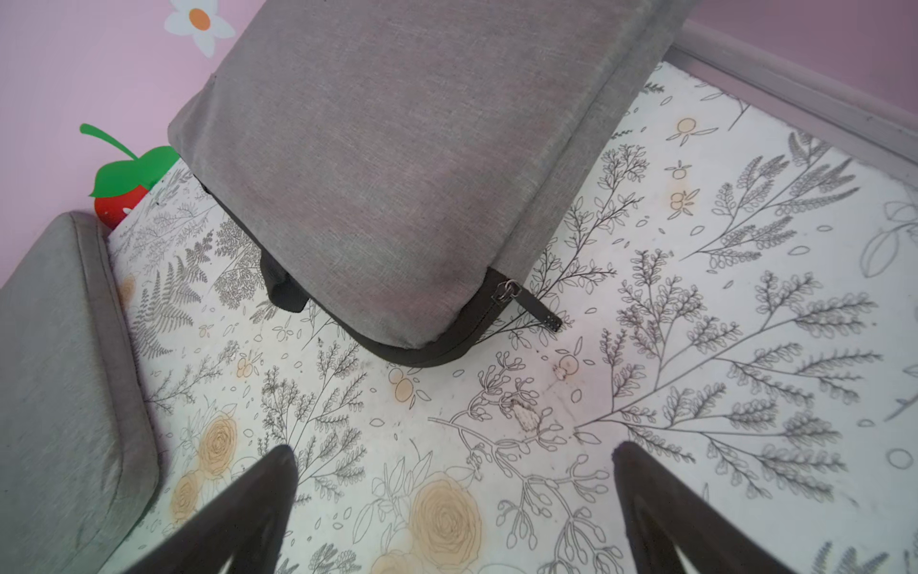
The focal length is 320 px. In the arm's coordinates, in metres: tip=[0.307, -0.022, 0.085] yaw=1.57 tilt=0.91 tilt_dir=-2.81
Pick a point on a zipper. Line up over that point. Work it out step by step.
Zipper: at (508, 292)
Where the gripper would land: (516, 449)
Gap right in the image ≈ 0.006 m (measured in the arm's xy plane; from this camera angle, the point appears left of the landing spot)
Gap up in the image ≈ 0.069 m
Image right, in the arm's axes = (cos(yaw), sin(yaw)) = (cos(1.57), sin(1.57)) = (0.001, 1.000)
Image up, in the arm's axes = (-sin(yaw), cos(yaw)) = (-1.000, 0.001)
Move = gap right × image right + gap up × image up = 0.006 × (0.001, 1.000) + 0.069 × (-1.000, 0.001) = (-0.069, 0.006) m
Goal = tip + move = (0.307, -0.022) + (-0.069, 0.006) = (0.238, -0.016) m
Distance to move = √((-0.069)² + 0.006²) = 0.069 m
Already lined up (within 0.02 m)? 0.069 ≥ 0.02, so no
